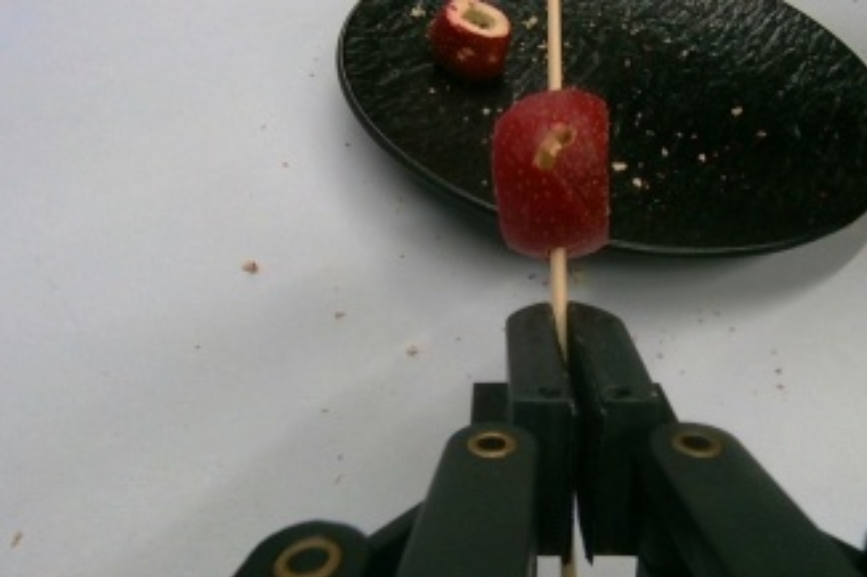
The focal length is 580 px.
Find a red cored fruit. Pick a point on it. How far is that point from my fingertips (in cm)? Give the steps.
Where the fingertips would meet: at (549, 357), depth: about 11.4 cm
Red cored fruit: at (551, 128), depth: about 8.5 cm
Forward = object depth - fingertip depth = 8.5 - 11.4 = -2.9 cm
Right of the fingertips: about -0.2 cm
Down from the fingertips: about -3.5 cm
Total distance = sqrt(forward^2 + right^2 + down^2) = sqrt((-2.9)^2 + (-0.2)^2 + (-3.5)^2) = 4.5 cm
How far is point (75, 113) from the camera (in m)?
0.206
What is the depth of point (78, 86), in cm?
21.5
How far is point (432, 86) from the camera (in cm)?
21.3
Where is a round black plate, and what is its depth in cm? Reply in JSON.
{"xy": [756, 131], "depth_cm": 21.8}
